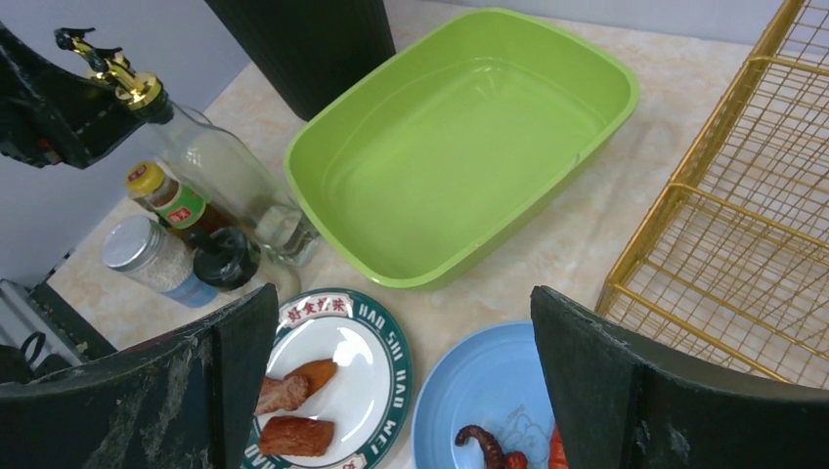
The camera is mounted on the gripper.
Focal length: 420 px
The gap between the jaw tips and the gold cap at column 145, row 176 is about 0.338 m.
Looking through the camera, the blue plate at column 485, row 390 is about 0.392 m away.
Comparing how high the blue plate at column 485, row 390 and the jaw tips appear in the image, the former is lower.
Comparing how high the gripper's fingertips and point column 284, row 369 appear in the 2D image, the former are higher.
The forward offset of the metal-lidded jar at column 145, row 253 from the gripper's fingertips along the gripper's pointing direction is 0.163 m.
